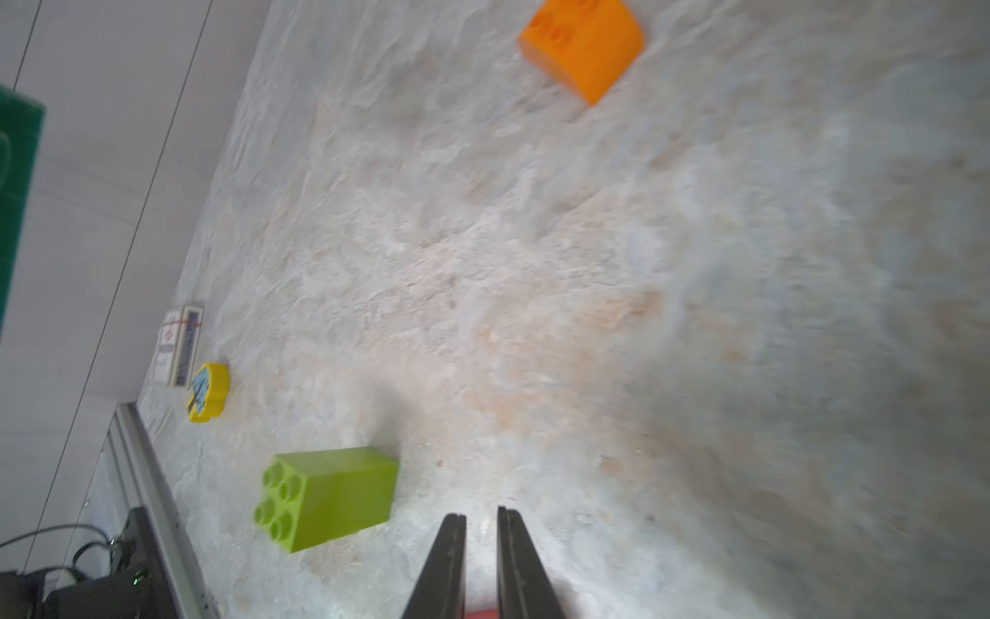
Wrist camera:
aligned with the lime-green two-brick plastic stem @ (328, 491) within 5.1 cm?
No.
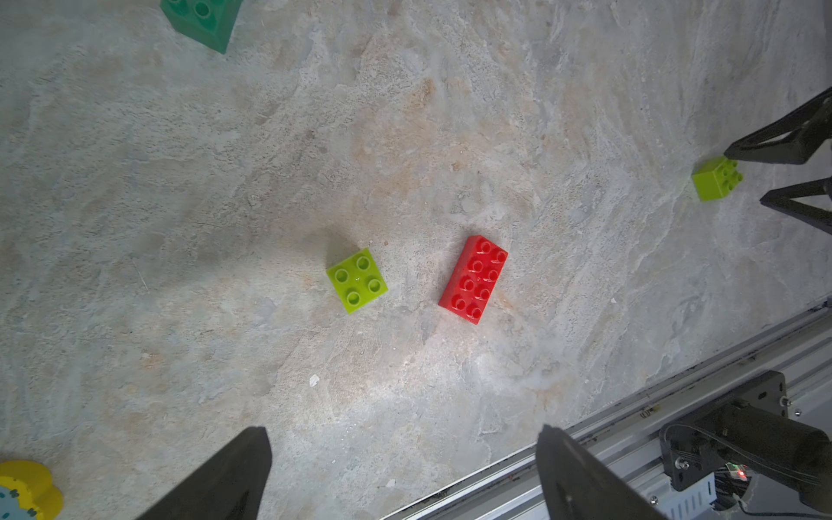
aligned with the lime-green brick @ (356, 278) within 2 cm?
No.
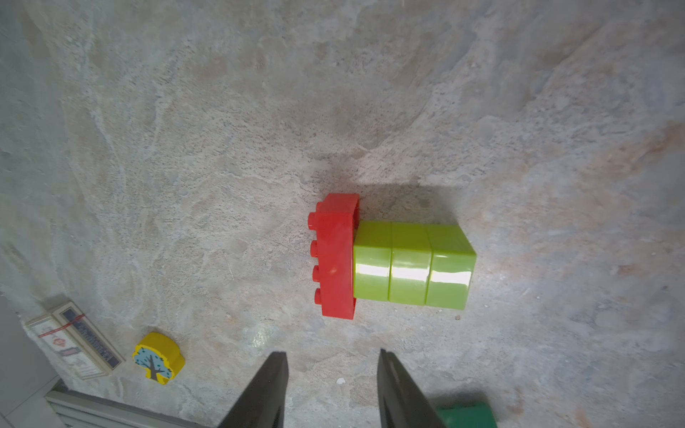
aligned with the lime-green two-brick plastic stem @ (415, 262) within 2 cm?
No.
